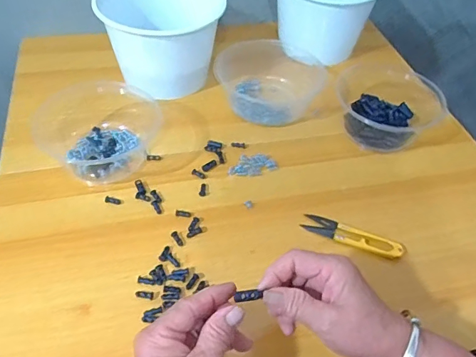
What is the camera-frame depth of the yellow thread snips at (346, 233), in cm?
45.3
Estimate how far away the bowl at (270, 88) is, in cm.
59.6
